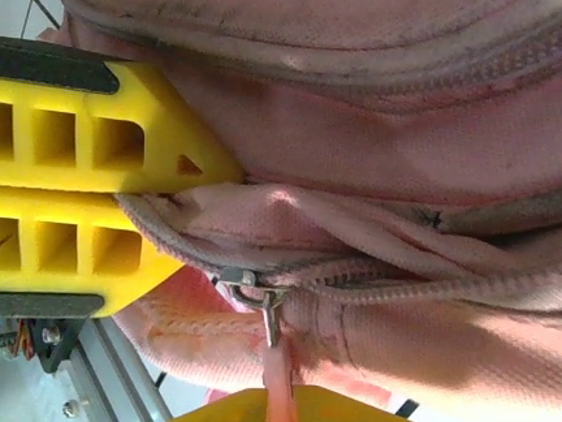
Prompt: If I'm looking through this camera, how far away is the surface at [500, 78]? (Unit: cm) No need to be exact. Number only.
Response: 8

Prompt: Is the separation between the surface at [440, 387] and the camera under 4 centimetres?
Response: no

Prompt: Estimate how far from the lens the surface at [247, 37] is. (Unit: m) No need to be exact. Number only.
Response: 0.11

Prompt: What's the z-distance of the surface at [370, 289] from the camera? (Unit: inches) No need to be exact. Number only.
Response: 3

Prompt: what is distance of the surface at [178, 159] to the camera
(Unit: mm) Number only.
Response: 106

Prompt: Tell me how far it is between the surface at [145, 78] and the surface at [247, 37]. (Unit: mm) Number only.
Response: 22

